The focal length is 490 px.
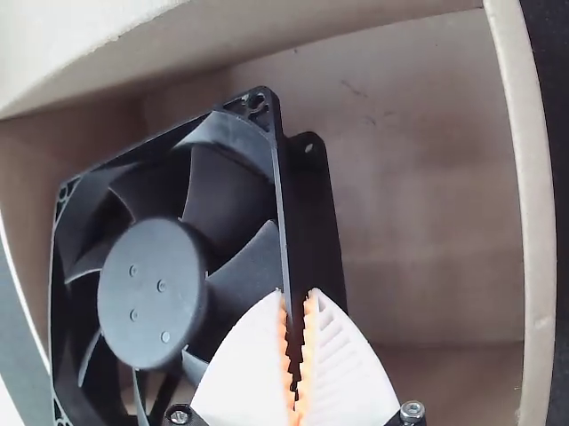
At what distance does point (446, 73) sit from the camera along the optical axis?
151 mm

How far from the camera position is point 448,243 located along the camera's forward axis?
16.7cm

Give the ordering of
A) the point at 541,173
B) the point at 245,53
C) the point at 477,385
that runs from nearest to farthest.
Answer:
the point at 541,173
the point at 477,385
the point at 245,53

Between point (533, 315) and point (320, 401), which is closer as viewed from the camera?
point (533, 315)

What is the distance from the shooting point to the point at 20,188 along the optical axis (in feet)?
0.497

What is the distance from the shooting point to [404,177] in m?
0.169

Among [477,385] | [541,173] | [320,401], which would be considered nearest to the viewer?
[541,173]

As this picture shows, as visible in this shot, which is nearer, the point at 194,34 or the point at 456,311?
the point at 194,34

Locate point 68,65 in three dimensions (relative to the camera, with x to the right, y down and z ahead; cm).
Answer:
(-5.7, -4.1, 10.8)

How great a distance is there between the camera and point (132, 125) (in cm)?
20.9

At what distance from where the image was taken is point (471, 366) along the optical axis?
0.157 metres

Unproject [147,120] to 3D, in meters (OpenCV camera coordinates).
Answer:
(-0.067, -0.049, 0.217)

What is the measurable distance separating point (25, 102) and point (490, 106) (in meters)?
0.152

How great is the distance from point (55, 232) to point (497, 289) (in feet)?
0.530

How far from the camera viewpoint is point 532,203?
7.1 centimetres

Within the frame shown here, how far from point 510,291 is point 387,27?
0.104 meters

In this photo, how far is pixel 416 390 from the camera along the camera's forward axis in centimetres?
15.7

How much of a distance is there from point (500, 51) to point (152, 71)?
0.396 feet

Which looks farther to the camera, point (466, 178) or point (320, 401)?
point (466, 178)

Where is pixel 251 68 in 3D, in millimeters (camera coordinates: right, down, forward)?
(-16, -62, 187)

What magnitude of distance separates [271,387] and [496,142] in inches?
4.21

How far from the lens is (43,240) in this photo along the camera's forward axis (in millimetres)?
162
